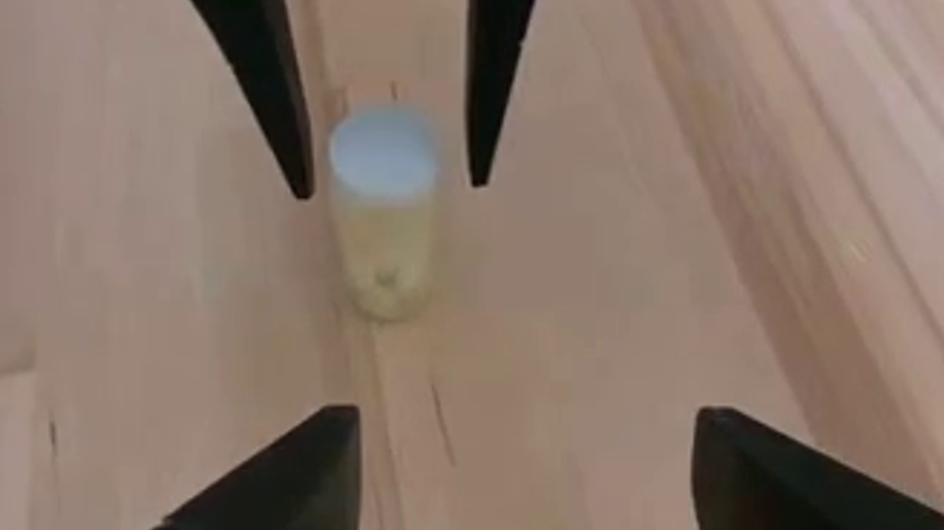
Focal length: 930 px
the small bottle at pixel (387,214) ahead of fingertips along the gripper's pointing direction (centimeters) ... 12
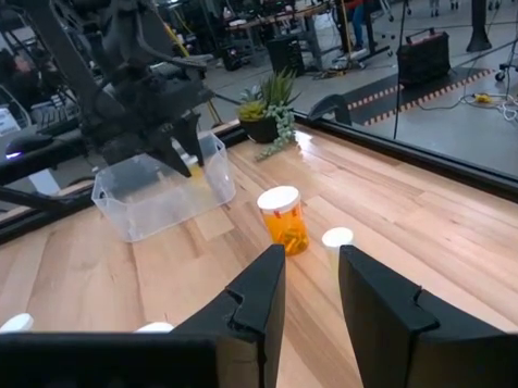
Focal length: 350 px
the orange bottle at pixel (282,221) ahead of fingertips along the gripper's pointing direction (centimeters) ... 25
